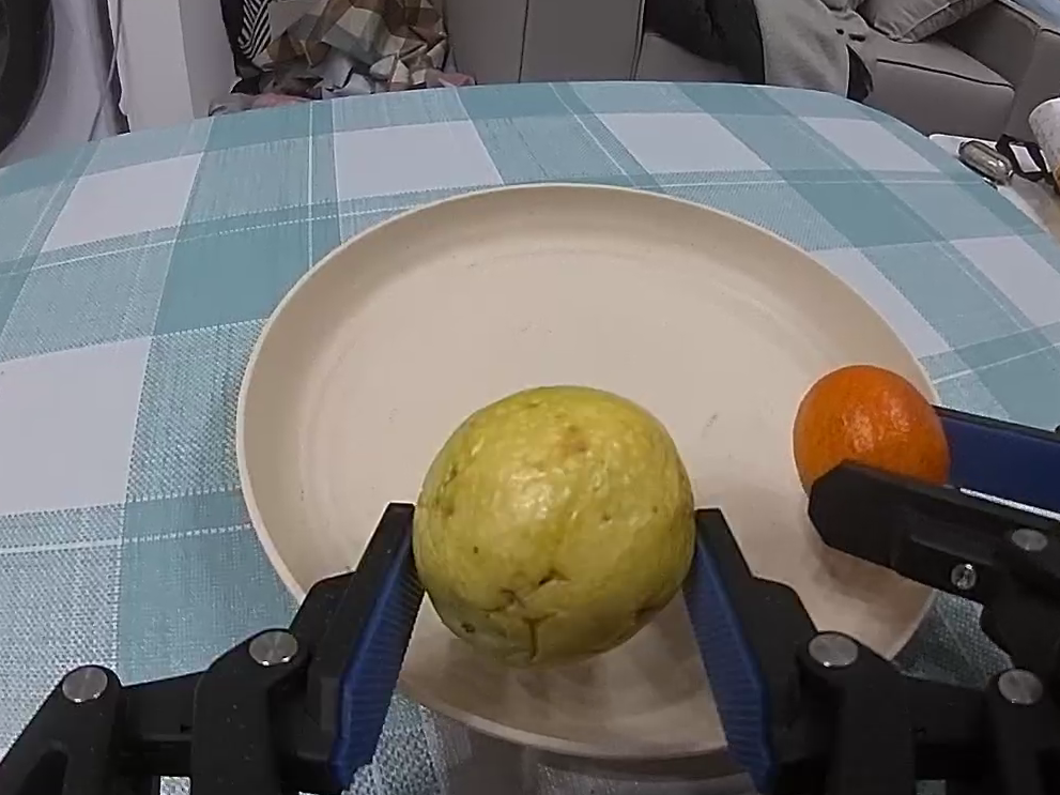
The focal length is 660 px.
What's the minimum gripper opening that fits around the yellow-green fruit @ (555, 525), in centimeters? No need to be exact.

5

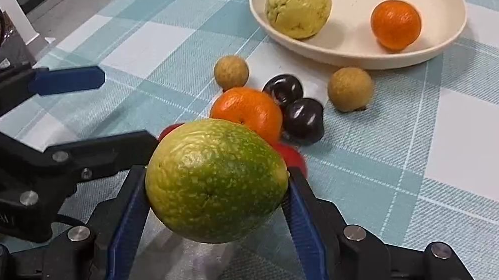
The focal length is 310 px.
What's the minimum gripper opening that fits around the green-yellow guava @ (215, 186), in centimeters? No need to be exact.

5

